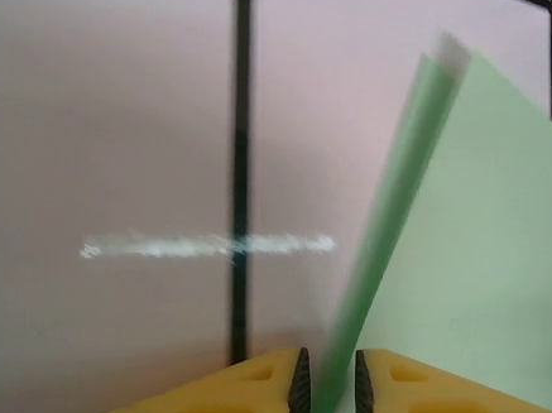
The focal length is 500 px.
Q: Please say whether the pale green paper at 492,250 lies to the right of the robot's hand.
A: yes
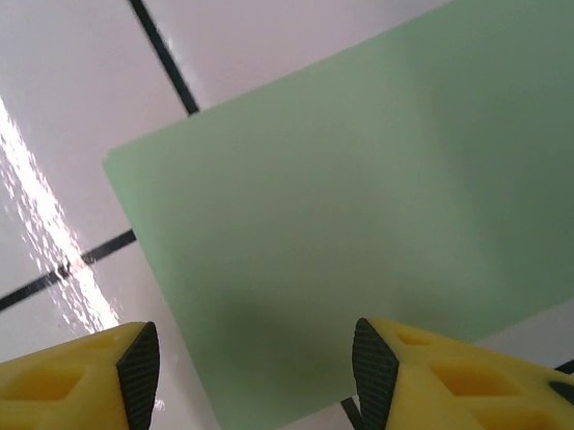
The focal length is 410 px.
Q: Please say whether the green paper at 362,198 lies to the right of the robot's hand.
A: yes
